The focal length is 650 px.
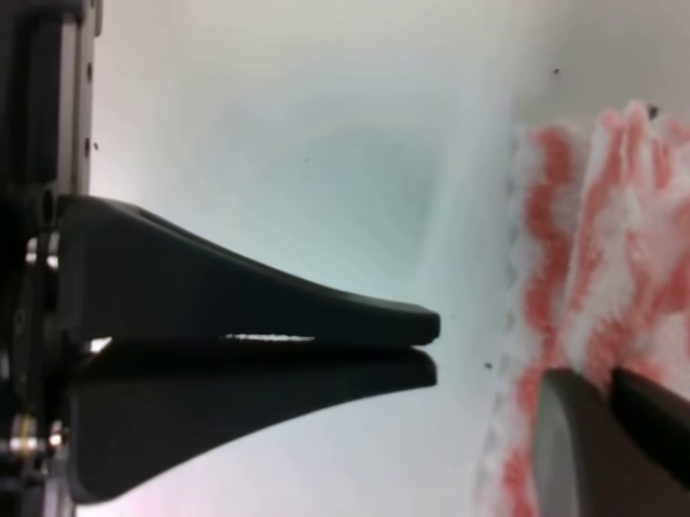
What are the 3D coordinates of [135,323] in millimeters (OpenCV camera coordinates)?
(-31, 7, 105)

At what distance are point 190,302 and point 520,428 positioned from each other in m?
0.088

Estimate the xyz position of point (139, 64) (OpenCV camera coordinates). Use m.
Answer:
(-0.066, -0.073, 0.224)

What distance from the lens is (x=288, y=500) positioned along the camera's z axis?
0.206m

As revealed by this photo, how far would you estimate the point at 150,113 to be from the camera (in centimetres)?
22.3

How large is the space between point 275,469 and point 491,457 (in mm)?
72

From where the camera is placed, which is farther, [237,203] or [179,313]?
[237,203]

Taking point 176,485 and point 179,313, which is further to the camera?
point 176,485

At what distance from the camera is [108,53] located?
9.11 inches

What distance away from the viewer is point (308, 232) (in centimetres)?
19.4

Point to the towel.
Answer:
(582,270)

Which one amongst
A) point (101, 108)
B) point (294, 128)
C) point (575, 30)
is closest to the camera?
point (575, 30)

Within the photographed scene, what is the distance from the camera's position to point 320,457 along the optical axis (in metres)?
0.199

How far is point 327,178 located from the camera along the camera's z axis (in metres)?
0.190

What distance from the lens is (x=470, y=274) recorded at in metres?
0.170

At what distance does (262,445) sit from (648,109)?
0.144 meters

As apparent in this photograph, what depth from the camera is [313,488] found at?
0.201 meters

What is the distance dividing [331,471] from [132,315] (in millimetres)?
111
